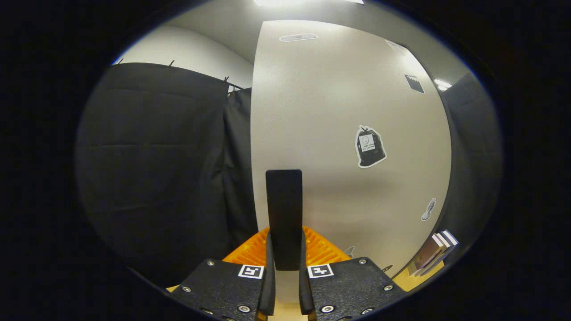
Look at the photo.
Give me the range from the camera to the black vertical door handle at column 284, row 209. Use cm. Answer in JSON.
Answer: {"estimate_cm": 12}
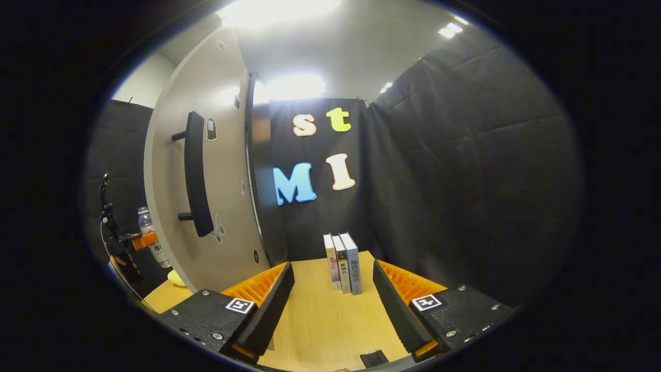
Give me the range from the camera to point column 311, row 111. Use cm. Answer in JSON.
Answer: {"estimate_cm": 122}
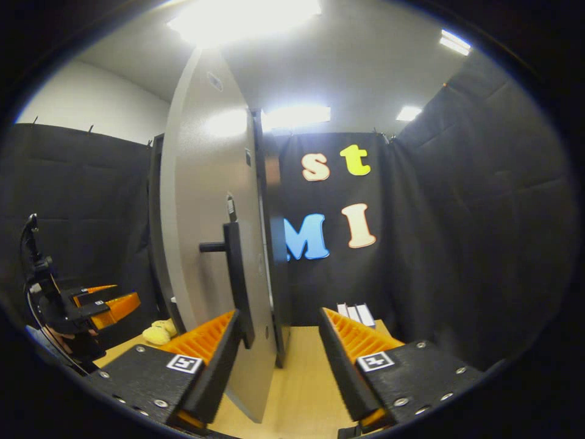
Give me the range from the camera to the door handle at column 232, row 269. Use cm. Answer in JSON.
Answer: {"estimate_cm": 14}
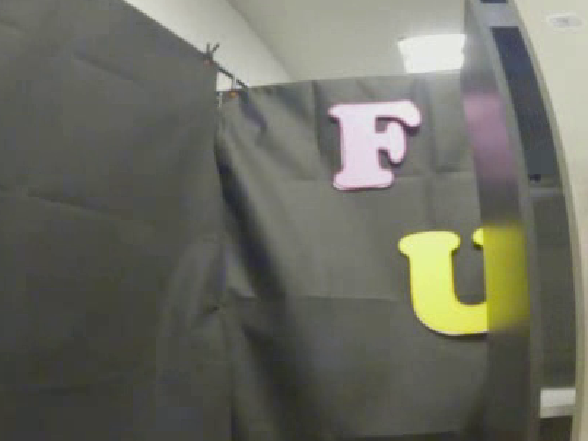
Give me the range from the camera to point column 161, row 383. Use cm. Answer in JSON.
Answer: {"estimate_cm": 100}
